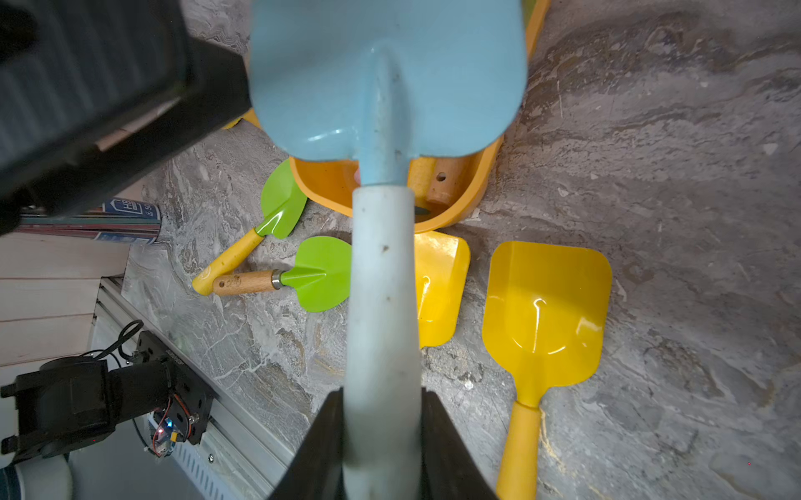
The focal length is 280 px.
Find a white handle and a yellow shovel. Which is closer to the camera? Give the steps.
White handle: at (368, 393), depth ≈ 6.8 cm
Yellow shovel: at (549, 288), depth ≈ 18.7 cm
Compare the depths: 6.8 < 18.7
Closer to the camera: white handle
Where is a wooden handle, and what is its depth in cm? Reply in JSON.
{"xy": [254, 282], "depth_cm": 30.5}
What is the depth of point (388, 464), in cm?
6.3
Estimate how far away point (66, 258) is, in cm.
51.4
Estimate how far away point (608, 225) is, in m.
0.184
